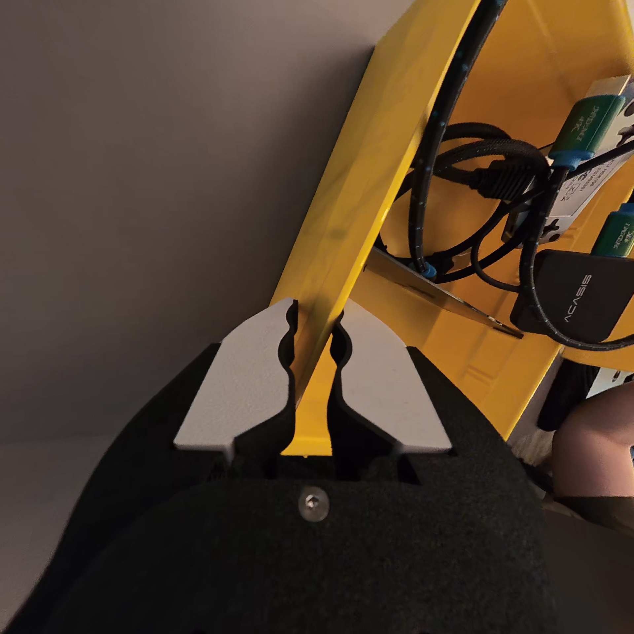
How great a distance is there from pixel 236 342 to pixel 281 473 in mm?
192

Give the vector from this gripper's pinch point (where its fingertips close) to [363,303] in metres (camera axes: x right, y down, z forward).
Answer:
(0.042, -0.003, 0.089)

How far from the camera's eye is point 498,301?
0.812 feet

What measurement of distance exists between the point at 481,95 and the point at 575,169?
0.089 m

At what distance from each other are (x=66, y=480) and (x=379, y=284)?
26.6 cm

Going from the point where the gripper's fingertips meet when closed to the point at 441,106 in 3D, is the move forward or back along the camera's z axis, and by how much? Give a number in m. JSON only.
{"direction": "back", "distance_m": 0.051}

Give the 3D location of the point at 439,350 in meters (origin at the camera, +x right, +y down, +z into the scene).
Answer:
(0.127, 0.035, 0.276)

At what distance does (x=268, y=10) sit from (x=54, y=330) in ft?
0.702

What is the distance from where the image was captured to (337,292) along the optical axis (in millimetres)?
115

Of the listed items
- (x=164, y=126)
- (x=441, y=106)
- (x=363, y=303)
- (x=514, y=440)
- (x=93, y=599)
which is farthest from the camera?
(x=514, y=440)

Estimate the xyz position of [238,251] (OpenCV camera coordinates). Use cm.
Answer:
(-5.3, -4.5, 18.0)

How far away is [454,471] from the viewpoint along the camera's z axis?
0.058m

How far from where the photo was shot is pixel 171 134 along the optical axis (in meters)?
0.145

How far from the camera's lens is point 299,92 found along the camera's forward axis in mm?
166

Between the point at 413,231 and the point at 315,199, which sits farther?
the point at 315,199

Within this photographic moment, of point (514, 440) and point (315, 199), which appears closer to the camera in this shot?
point (315, 199)

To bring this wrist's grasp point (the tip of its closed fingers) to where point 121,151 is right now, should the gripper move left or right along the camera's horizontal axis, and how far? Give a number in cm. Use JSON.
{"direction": "left", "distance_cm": 10.1}

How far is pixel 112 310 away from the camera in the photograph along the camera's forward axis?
159mm

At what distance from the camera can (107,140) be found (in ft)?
0.443

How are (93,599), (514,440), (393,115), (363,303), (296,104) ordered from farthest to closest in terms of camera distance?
(514,440) → (363,303) → (296,104) → (393,115) → (93,599)

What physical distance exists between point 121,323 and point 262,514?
163 mm

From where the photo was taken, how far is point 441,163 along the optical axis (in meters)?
0.139

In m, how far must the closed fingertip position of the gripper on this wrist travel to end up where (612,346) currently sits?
0.198

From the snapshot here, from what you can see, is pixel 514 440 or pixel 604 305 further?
pixel 514 440

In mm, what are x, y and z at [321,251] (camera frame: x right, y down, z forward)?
(3, -35, 143)

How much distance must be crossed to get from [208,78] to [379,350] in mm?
171

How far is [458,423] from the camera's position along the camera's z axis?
0.225 ft
